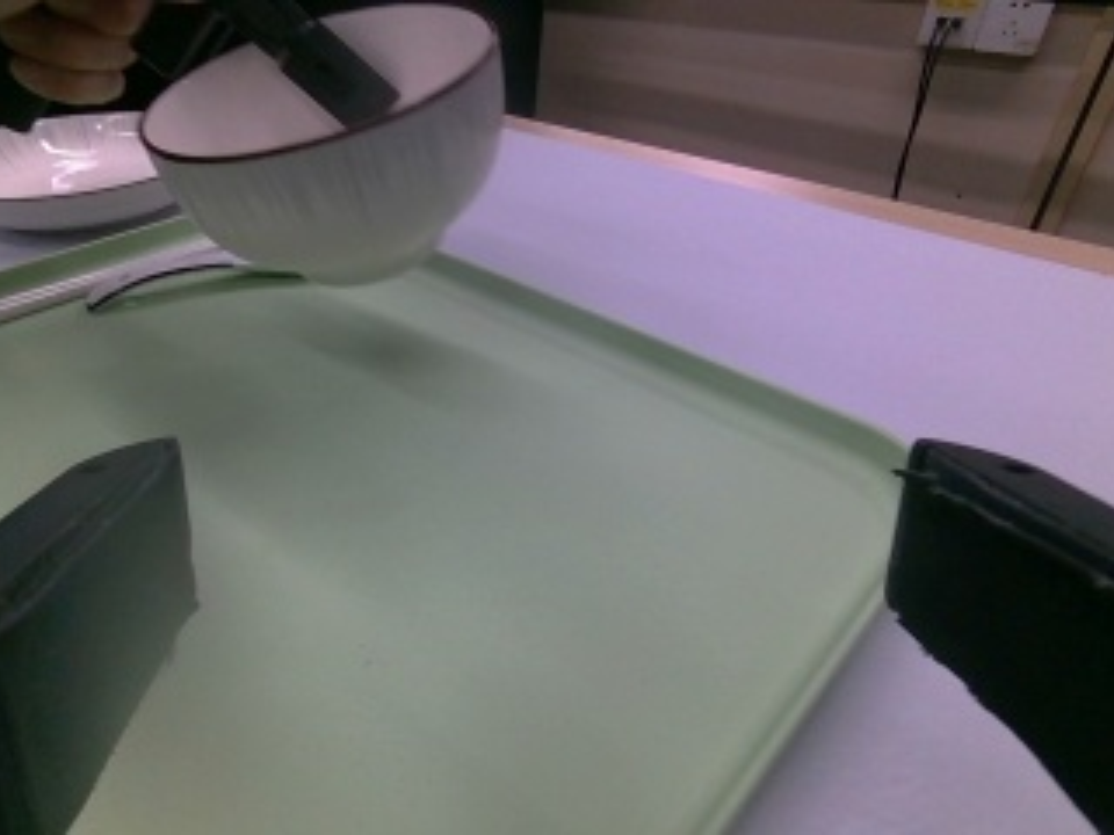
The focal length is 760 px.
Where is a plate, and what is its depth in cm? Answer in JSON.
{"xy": [36, 165], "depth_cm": 49.6}
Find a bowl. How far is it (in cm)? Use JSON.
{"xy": [322, 200], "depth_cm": 21.4}
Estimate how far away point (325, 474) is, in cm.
25.1
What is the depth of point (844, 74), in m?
1.386
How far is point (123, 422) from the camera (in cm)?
27.6
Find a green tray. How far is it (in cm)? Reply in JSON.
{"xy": [541, 530], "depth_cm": 22.9}
